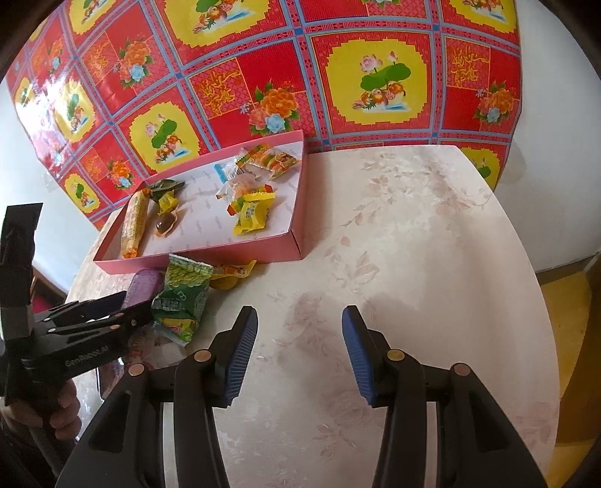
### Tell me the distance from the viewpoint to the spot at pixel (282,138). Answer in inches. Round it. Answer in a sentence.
The spot at pixel (282,138) has a depth from the camera of 10 inches.

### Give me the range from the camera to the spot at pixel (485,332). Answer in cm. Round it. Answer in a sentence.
Measured from the camera, the spot at pixel (485,332) is 10 centimetres away.

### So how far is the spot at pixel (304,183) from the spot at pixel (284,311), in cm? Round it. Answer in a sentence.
The spot at pixel (304,183) and the spot at pixel (284,311) are 12 centimetres apart.

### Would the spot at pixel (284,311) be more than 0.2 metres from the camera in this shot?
no

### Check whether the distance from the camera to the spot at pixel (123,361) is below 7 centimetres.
no

